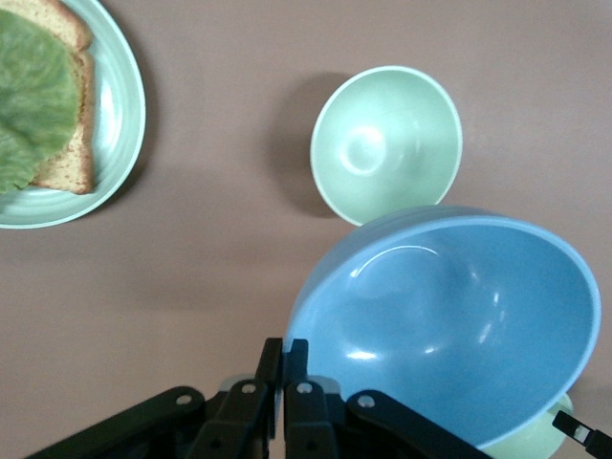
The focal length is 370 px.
Where along the depth axis is the surface at [234, 192], counting from the camera? No need to be exact.
Answer: 35cm.
Please tell me the depth of the surface at [163, 178] as seen from the camera. No need to be exact.
Answer: 33cm.
Say the depth of the surface at [361, 295]. No need to be exact.
Answer: 20cm.
does the camera sit more than 20cm from the surface at [361, 173]
True or false?
Answer: True.
